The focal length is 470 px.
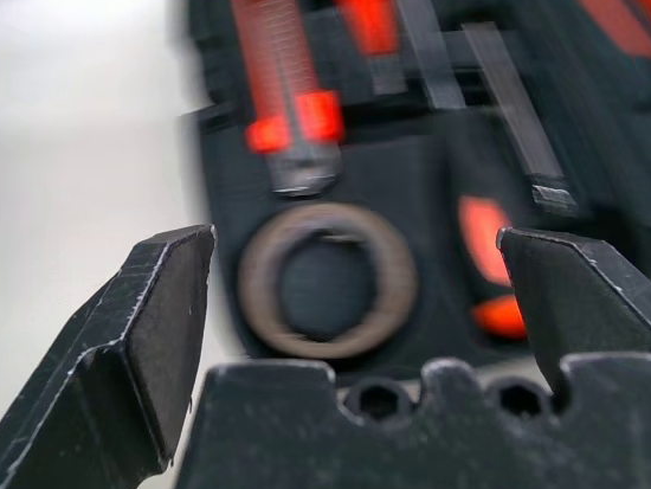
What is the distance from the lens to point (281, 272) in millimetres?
154

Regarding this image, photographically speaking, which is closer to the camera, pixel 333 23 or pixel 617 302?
pixel 617 302

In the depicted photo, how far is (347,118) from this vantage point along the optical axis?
0.177 m

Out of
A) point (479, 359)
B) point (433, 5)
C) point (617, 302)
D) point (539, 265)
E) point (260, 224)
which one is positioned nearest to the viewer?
point (617, 302)

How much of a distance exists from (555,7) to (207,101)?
0.146 m

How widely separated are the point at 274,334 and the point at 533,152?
112 millimetres

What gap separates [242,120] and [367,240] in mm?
69

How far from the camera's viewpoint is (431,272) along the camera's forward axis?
14.8cm

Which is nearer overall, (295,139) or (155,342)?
(155,342)

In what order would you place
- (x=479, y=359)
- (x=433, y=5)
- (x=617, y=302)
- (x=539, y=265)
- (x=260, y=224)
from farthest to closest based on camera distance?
(x=433, y=5)
(x=260, y=224)
(x=479, y=359)
(x=539, y=265)
(x=617, y=302)

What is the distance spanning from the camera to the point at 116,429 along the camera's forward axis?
0.062 meters

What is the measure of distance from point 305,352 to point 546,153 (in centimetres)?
11.0

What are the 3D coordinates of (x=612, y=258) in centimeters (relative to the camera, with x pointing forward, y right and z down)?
(7.3, 4.6, 0.2)

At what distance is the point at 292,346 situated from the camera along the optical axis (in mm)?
142

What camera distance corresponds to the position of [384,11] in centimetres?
19.4

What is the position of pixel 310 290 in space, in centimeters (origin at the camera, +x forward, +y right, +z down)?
(15.1, -0.5, 1.5)

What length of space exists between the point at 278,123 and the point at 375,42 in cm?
5.6

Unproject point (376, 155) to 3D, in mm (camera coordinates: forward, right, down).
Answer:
(168, 19, -32)

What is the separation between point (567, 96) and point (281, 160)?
10.8cm

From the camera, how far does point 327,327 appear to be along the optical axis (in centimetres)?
14.6

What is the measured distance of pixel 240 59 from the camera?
0.617 ft

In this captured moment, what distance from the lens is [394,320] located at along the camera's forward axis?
0.465ft

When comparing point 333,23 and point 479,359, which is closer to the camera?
point 479,359
